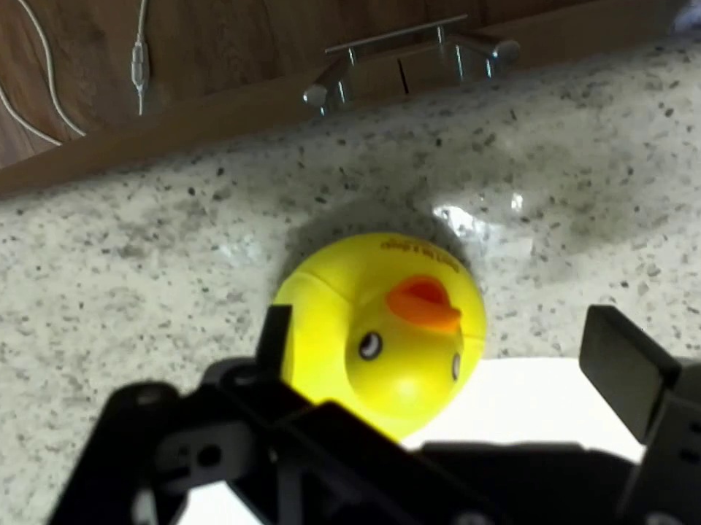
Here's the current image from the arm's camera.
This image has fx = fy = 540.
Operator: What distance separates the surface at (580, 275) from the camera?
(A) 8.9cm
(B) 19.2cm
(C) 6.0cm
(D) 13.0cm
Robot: B
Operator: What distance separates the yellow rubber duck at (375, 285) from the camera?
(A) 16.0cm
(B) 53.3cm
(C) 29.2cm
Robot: A
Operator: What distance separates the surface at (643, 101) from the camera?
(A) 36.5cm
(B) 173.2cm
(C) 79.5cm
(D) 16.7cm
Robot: D
